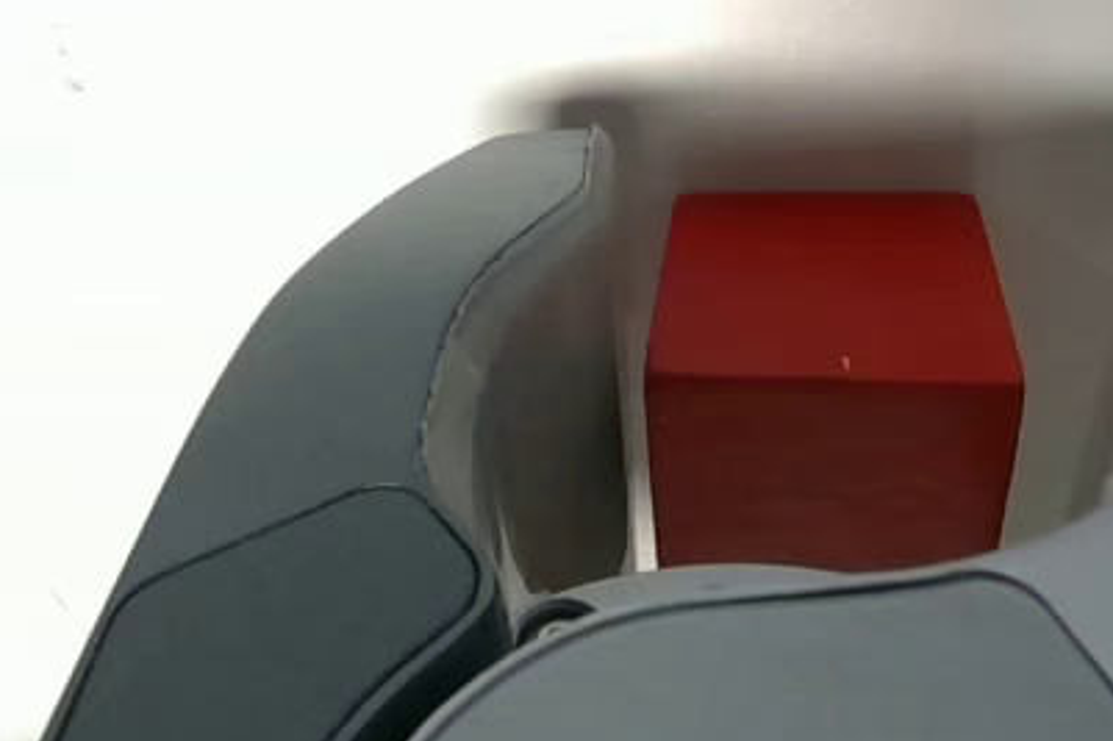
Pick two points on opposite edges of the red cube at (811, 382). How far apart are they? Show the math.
Real size ≈ 3.9 cm
Opposite edges: (645, 382), (1022, 382)
Size in the image = 1022 - 645 = 377 px
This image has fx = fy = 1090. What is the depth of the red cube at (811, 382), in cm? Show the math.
Distance = focal length · real size / size in the image = 1090 · 3.9 / 377 = 11.3 cm
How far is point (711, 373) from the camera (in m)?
0.12
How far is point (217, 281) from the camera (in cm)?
17.2
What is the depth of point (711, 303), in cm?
12.7
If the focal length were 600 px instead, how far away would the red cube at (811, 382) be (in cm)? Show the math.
Distance = focal length · real size / size in the image = 600 · 3.9 / 377 = 6.2 cm
